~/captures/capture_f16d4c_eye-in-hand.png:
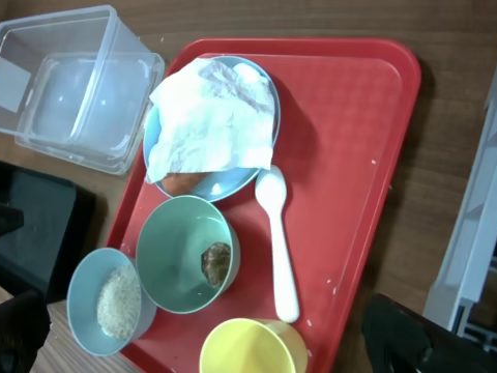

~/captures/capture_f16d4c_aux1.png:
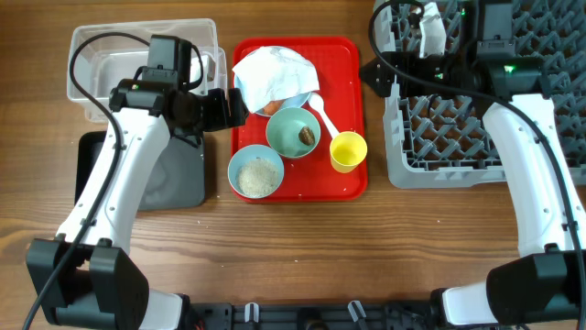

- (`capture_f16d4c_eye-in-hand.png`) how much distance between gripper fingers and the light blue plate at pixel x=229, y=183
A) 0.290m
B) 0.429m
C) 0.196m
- A) 0.290m
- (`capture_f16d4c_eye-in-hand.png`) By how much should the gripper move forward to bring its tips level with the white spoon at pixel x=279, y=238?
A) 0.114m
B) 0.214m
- B) 0.214m
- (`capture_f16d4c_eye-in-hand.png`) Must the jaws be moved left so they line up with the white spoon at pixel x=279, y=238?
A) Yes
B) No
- B) No
